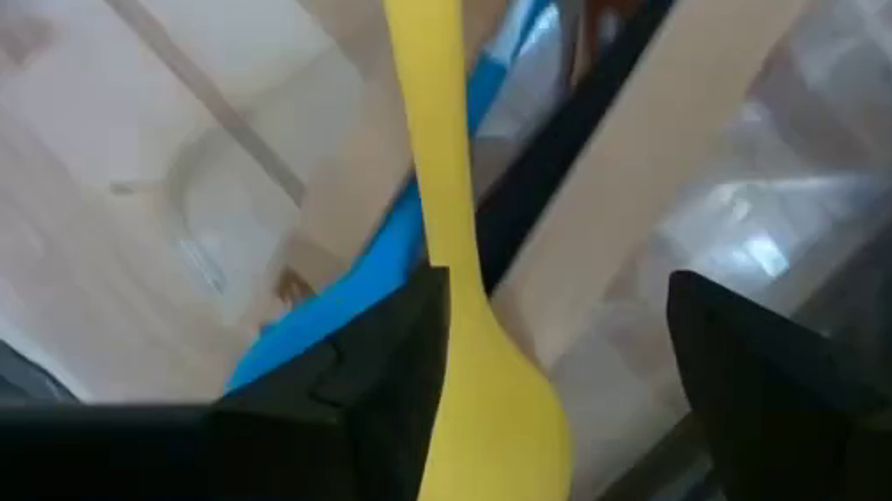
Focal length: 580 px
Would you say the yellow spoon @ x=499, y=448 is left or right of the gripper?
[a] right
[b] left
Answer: [b] left
